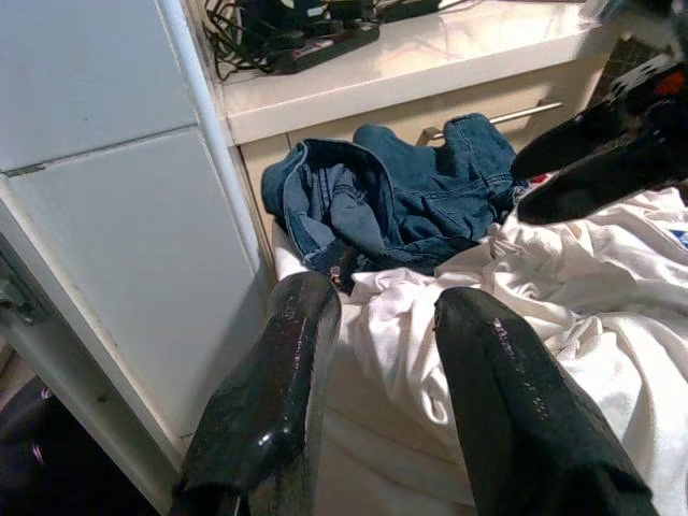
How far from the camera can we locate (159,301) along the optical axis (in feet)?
1.067

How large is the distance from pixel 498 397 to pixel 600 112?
0.821 feet

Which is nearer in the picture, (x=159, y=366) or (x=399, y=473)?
(x=399, y=473)

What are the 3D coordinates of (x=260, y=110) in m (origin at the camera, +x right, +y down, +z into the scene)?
(-0.099, -0.170, 0.493)

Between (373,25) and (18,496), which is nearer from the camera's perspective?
(18,496)

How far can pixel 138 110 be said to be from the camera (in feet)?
0.830

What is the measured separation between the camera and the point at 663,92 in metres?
0.206

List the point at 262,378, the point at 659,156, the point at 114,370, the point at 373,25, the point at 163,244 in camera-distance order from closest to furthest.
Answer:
the point at 262,378, the point at 659,156, the point at 163,244, the point at 114,370, the point at 373,25

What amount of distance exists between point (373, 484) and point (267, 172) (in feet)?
0.790

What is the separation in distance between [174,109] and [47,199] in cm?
9.4

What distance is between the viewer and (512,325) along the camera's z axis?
75mm

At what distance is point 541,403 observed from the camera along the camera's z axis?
0.197 feet

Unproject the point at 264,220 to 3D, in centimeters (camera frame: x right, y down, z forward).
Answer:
(-6.6, -3.1, 34.6)

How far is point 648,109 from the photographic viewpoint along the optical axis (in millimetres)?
208

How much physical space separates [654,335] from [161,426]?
15.05 inches

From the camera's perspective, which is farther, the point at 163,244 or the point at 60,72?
the point at 163,244

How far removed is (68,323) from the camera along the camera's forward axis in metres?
0.299

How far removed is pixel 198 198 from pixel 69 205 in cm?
7.6

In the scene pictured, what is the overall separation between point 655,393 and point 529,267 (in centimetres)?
11.4

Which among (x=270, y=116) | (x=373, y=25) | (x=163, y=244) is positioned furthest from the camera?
(x=373, y=25)

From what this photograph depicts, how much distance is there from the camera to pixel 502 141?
1.655 ft

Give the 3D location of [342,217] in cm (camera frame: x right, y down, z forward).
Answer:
(-0.5, -3.7, 38.9)

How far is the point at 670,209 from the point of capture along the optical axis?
0.360 m
